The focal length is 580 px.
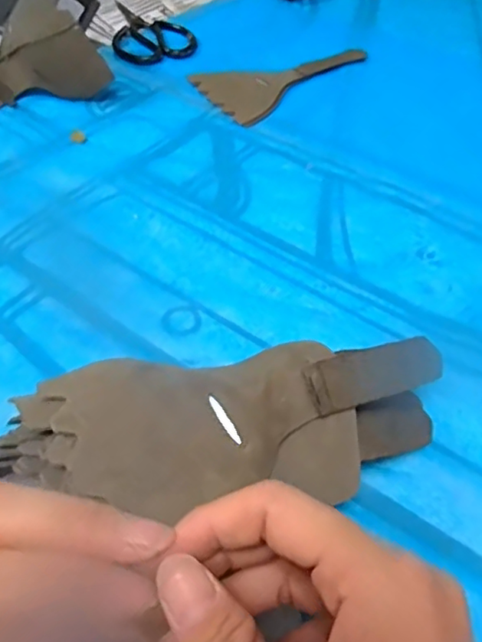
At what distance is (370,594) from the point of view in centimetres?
14.4

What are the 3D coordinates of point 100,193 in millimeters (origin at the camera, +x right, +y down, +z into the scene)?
(-122, -111, 523)

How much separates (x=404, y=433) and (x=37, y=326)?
262 mm

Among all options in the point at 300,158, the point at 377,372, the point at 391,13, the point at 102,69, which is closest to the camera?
the point at 377,372

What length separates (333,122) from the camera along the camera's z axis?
1.932ft

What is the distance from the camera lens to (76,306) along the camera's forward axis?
43.5 cm

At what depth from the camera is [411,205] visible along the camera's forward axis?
49.4 cm

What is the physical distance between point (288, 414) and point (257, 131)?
38.9 centimetres

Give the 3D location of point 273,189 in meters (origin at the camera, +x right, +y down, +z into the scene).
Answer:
(0.029, -0.117, 0.520)

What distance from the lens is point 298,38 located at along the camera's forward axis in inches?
28.84

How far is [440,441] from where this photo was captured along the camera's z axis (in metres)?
0.352

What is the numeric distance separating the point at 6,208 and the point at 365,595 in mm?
464

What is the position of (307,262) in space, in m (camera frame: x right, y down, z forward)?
(0.053, -0.046, 0.457)

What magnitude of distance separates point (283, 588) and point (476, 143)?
19.63 inches

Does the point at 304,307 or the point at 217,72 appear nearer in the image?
the point at 304,307

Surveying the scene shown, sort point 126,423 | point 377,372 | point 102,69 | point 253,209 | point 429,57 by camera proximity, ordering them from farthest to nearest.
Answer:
point 429,57, point 102,69, point 253,209, point 377,372, point 126,423

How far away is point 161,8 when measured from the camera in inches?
31.44

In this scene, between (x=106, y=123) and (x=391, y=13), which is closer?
(x=106, y=123)

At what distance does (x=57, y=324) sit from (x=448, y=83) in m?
0.498

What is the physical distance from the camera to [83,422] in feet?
0.798

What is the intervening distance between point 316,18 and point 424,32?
144 millimetres

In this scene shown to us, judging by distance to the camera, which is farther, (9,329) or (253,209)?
(253,209)

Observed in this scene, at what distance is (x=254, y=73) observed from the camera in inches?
26.01
